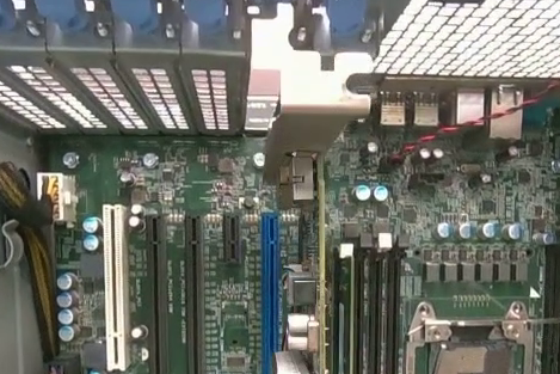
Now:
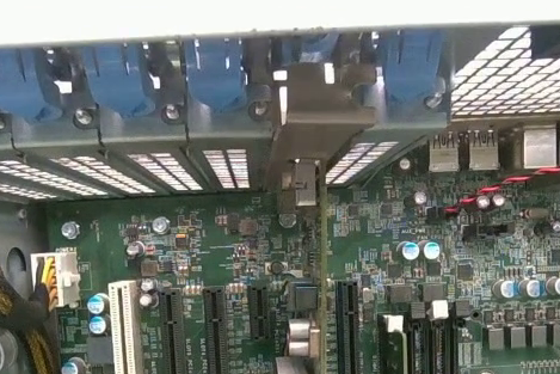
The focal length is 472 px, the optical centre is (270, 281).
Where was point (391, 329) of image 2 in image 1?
[343, 255]
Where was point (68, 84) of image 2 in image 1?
[92, 3]
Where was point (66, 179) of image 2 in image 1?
[76, 100]
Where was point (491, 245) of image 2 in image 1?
[432, 194]
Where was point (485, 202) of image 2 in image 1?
[426, 154]
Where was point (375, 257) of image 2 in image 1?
[333, 198]
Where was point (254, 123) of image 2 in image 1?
[232, 45]
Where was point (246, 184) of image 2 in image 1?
[226, 125]
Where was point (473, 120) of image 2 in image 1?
[415, 79]
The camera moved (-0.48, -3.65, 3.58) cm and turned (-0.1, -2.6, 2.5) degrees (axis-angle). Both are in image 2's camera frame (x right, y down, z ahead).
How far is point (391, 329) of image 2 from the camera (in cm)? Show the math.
In image 1: (343, 255)
Lens distortion: small
With the camera's turn undone = (343, 255) rotated by (0.1, 2.6, -2.5) degrees = (364, 250)
Parallax in y = 250 - 329 = -79 px
Pixels from centre = 250 - 281 = -31 px
Depth = (focal length · move down - pixels from centre · move ahead) / parallax = (472 · (-3.65) - (-31) · 3.58) / (-79) = (-1722.8 - (-110.98)) / (-79) = -1611.82 / (-79) = 20.4 cm
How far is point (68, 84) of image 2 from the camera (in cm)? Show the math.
In image 1: (92, 3)
Lens distortion: small
With the camera's turn undone = (92, 3) rotated by (0.1, 2.6, -2.5) degrees = (104, 14)
Parallax in y = 14 - 84 = -70 px
Pixels from centre = 14 - 281 = -267 px
Depth = (focal length · move down - pixels from centre · move ahead) / parallax = (472 · (-3.65) - (-267) · 3.58) / (-70) = (-1722.8 - (-955.86)) / (-70) = -766.94 / (-70) = 11.0 cm
